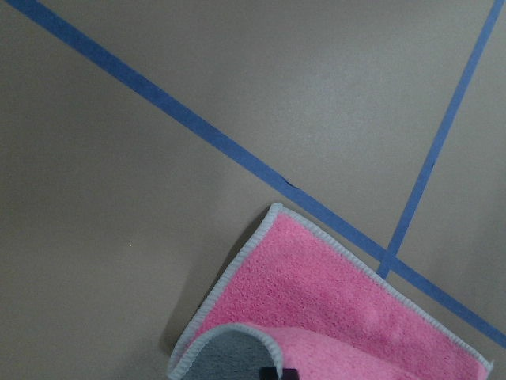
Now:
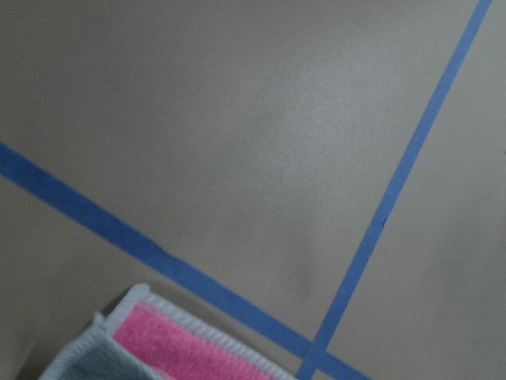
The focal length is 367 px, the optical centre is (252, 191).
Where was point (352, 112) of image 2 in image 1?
[406, 84]
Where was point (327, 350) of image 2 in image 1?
[396, 256]
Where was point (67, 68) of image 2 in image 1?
[224, 60]
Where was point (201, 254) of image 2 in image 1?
[310, 184]
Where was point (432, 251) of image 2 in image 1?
[469, 188]
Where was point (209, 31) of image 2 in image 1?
[307, 30]
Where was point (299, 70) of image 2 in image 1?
[368, 54]
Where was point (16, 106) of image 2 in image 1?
[197, 85]
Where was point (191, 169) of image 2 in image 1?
[301, 126]
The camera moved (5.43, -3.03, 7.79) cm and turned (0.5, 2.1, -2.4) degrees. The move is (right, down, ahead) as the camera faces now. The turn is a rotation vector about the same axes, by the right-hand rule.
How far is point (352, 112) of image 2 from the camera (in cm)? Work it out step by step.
Match in image 1: (406, 84)
Lens distortion: small
Without the rotation = (406, 84) rotated by (-0.5, -2.1, 2.4) degrees = (394, 95)
Parallax in x = 394 - 352 = 42 px
Pixels from centre = 394 - 252 = 142 px
Depth = (focal length · move right - pixels from centre · move ahead) / parallax = (367 · 5.43 - 142 · 7.79) / 42 = (1992.81 - 1106.18) / 42 = 886.63 / 42 = 21.1 cm
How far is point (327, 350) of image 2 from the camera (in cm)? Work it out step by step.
Match in image 1: (396, 256)
Lens distortion: small
Without the rotation = (396, 256) rotated by (-0.5, -2.1, 2.4) degrees = (378, 264)
Parallax in y = 264 - 350 = -86 px
Pixels from centre = 264 - 191 = 73 px
Depth = (focal length · move down - pixels from centre · move ahead) / parallax = (367 · (-3.03) - 73 · 7.79) / (-86) = (-1112.01 - 568.67) / (-86) = -1680.68 / (-86) = 19.5 cm
